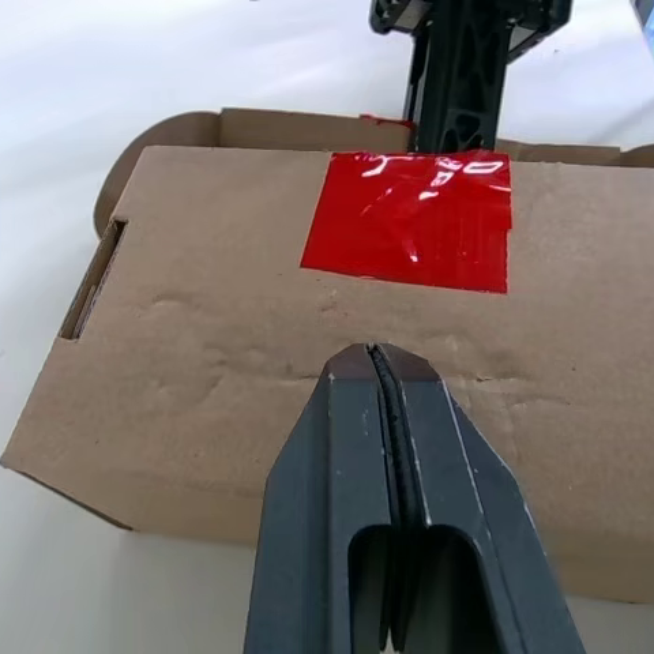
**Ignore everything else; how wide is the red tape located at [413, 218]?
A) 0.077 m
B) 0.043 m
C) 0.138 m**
B)

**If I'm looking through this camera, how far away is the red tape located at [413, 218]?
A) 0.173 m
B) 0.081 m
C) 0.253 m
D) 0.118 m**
D)

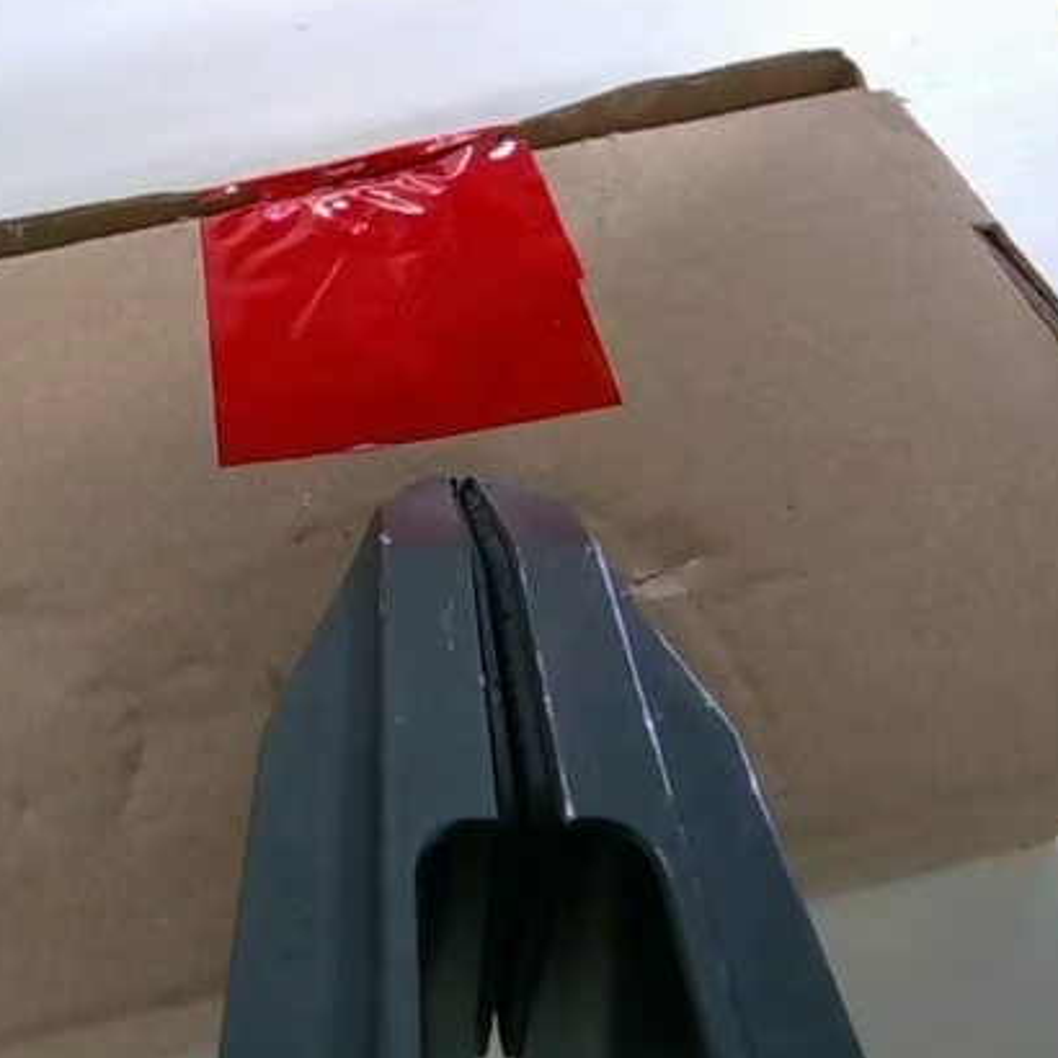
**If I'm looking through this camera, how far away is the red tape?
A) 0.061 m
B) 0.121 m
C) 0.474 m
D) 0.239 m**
B)

